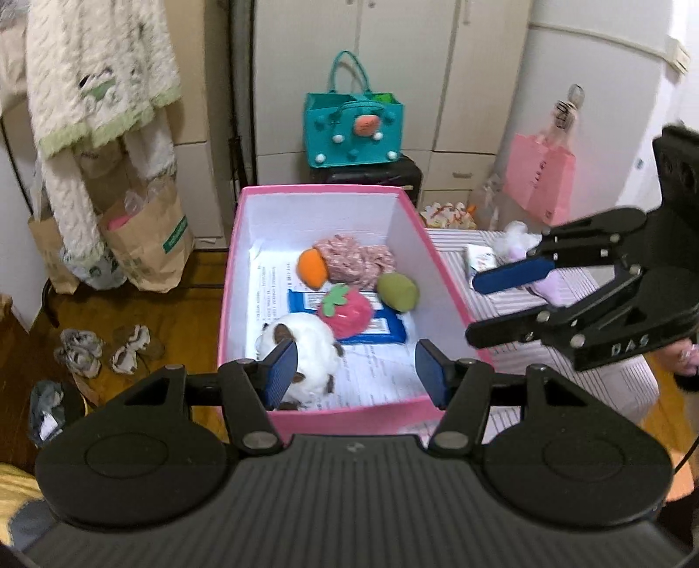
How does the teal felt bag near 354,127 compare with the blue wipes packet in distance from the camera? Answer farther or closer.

farther

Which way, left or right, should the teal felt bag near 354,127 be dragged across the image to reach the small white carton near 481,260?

right

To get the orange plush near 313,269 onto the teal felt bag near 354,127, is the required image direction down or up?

up

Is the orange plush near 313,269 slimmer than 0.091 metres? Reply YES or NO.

YES

